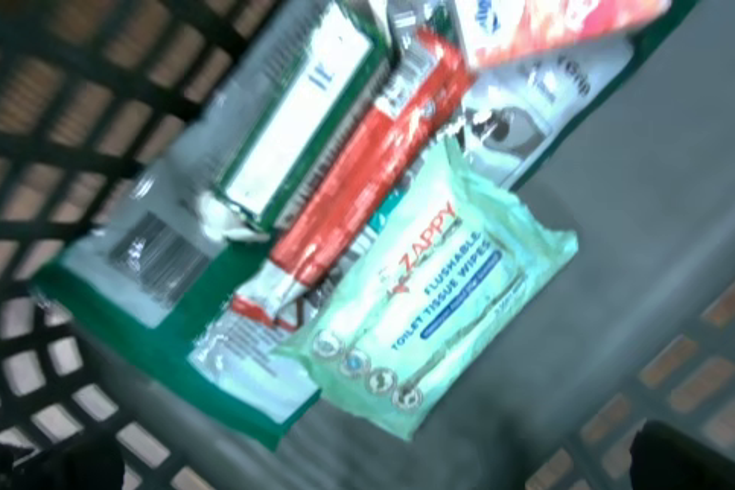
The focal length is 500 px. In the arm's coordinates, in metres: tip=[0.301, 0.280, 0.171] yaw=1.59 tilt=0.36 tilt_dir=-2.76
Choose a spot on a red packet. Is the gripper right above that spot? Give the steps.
Red packet: pixel (512, 29)
Spot straight below the gripper: (415, 319)
Offset right in the image ≈ 0.035 m
Offset up in the image ≈ 0.114 m
Image right, in the arm's axes = (cos(yaw), sin(yaw)) = (cos(1.59), sin(1.59)) = (-0.019, 1.000)
Image up, in the arm's axes = (-sin(yaw), cos(yaw)) = (-1.000, -0.019)
Move = offset right * image right + offset up * image up = 0.035 * (-0.019, 1.000) + 0.114 * (-1.000, -0.019) = (-0.115, 0.033) m
Target = tip + move = (0.301, 0.280) + (-0.115, 0.033) = (0.186, 0.313) m
Length of the move = sqrt((-0.115)^2 + 0.033^2) = 0.120 m
Lined up (within 0.02 m)? 0.120 >= 0.02, so no
